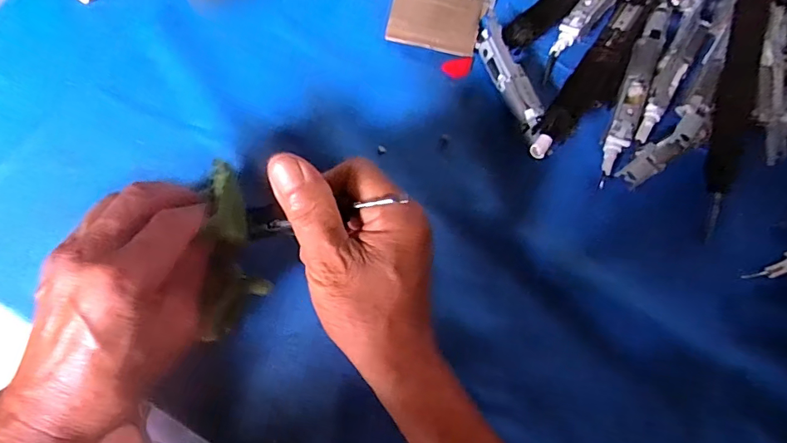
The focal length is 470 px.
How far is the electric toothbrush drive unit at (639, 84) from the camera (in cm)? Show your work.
Endpoints: (660, 5), (602, 185)
Real span ≈ 13.4 cm
Span in the image = √((660 − 602)² + (185 − 5)²) = 189 px
Depth = focal length × real span ÷ span in the image = 470 × 13.4 ÷ 189 = 33.3 cm
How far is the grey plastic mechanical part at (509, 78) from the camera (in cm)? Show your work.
Endpoints: (479, 23), (535, 126)
Real span ≈ 8.4 cm
Span in the image = √((535 − 479)² + (126 − 23)²) = 117 px
Depth = focal length × real span ÷ span in the image = 470 × 8.4 ÷ 117 = 33.7 cm
